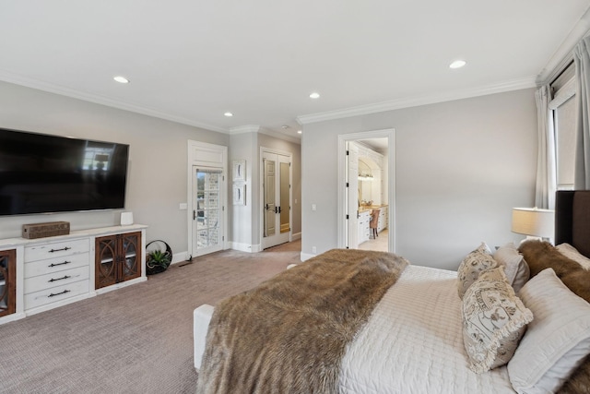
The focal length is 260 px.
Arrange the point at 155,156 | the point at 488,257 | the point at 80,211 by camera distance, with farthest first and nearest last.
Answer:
the point at 155,156, the point at 80,211, the point at 488,257

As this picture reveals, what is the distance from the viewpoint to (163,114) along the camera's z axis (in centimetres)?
461

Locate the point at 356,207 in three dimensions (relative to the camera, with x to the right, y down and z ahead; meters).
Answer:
(1.15, 0.19, 4.80)

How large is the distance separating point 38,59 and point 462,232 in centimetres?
551

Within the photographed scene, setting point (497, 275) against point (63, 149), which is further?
point (63, 149)

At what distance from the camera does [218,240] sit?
5.82 m

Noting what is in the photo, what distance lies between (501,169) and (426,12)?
2460 millimetres

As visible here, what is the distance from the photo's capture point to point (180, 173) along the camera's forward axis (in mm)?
4992

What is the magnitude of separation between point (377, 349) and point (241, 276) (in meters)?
3.19

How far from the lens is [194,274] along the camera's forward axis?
425 centimetres

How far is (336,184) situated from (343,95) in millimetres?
1499

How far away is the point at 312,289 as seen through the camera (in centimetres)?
188

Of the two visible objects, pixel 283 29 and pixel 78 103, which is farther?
pixel 78 103

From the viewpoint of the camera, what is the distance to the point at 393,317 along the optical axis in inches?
62.2

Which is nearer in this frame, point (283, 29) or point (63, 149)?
point (283, 29)

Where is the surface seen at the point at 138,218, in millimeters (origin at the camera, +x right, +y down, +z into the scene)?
(-2664, 361, 4355)

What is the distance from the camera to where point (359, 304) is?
1.68 metres

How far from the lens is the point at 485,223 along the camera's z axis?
348 cm

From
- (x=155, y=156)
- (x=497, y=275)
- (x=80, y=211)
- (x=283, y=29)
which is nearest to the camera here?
(x=497, y=275)

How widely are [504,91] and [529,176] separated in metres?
1.14

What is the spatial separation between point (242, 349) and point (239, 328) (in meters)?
0.12

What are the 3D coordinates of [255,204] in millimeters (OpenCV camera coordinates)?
(-879, 166, 5734)

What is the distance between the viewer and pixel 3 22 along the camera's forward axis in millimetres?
2109
